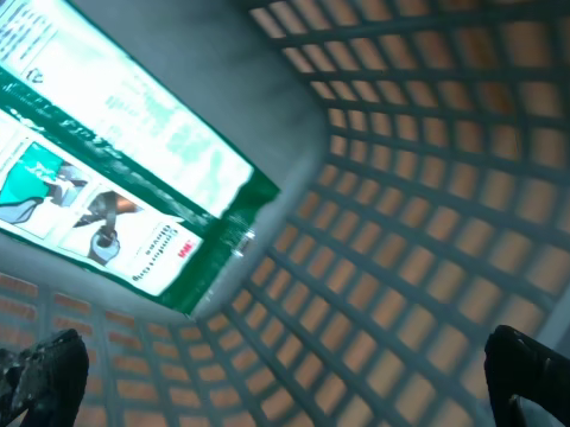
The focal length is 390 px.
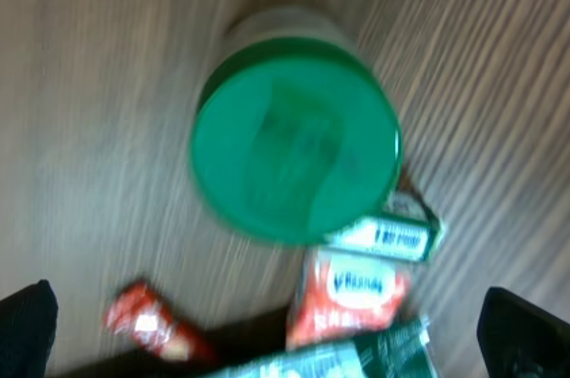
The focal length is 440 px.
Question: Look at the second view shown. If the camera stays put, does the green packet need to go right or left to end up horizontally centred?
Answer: Left.

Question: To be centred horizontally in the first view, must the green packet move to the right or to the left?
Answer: Right.

